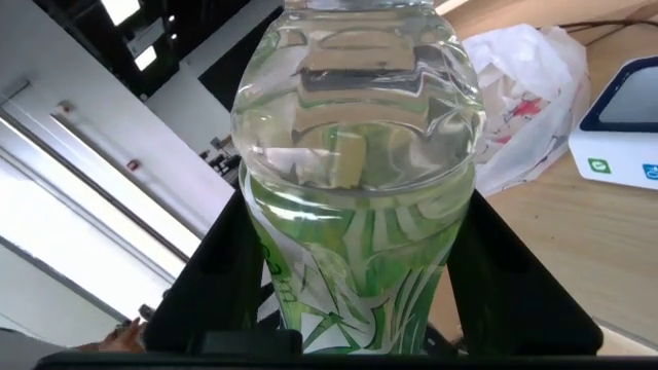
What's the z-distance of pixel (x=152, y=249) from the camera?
305.7 cm
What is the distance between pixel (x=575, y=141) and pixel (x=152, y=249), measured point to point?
334.5 cm
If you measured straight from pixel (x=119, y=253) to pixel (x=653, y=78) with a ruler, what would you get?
356.8 cm
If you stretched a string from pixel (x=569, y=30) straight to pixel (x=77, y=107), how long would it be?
321.7 cm
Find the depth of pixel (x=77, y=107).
267.7 cm
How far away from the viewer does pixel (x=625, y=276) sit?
28.0 cm
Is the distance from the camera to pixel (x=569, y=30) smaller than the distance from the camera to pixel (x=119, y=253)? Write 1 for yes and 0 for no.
1
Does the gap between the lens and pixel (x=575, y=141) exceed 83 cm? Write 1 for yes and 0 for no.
0
